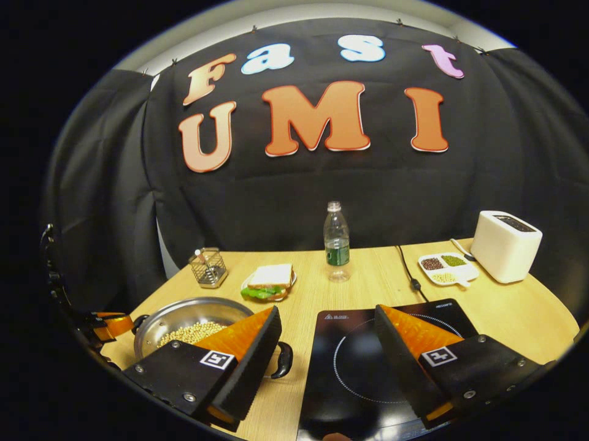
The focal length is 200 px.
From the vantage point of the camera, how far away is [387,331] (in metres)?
0.104

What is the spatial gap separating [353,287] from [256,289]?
246 millimetres

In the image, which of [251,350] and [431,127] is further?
[431,127]

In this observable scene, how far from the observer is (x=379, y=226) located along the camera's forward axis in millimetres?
670

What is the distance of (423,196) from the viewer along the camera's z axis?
595 millimetres

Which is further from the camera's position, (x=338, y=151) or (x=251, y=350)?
(x=338, y=151)

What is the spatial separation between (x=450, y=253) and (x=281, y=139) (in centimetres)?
70.6

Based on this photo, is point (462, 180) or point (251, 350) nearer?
point (251, 350)

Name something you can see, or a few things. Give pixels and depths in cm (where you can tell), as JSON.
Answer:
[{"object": "cooktop", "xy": [354, 361], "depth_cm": 20.1}, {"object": "pot", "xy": [188, 315], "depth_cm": 36.9}, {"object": "water bottle", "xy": [336, 241]}, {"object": "white toaster", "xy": [505, 245]}, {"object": "plate", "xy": [292, 282], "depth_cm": 50.4}, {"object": "cable", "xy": [407, 269]}]

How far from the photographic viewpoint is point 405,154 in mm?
559

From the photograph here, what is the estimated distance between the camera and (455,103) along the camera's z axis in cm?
42.8

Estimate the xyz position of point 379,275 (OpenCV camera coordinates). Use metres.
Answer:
(0.228, 0.173, 0.477)

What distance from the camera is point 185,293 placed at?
500mm

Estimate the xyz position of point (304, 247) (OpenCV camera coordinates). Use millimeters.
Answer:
(38, 121, 758)

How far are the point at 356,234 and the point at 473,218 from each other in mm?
538

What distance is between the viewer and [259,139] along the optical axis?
64.4 centimetres

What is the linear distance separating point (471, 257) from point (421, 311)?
0.352 metres

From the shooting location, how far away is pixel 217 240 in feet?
2.774
